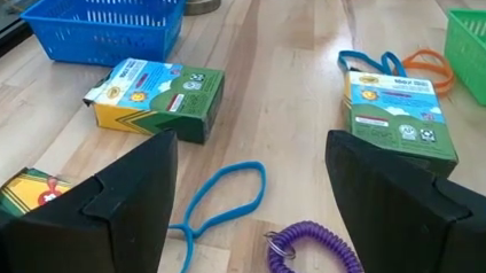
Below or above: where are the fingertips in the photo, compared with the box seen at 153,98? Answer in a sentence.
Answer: The fingertips appear below the box seen at 153,98 in the photo.
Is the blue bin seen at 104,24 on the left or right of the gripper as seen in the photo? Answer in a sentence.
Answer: To bring the tool in line with the blue bin seen at 104,24, nudge it left.
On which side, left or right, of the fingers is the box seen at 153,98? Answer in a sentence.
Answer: With the gripper as reference, the box seen at 153,98 sits to the left.
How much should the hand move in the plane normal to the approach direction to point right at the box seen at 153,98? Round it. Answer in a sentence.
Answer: The alignment correction needed for the box seen at 153,98 in the tool frame is 0.07 m to the left and 0.06 m down.
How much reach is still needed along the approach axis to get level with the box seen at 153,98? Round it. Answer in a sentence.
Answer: Counting only the direction the gripper points, the box seen at 153,98 is ahead of the jaw tips by 0.19 m.
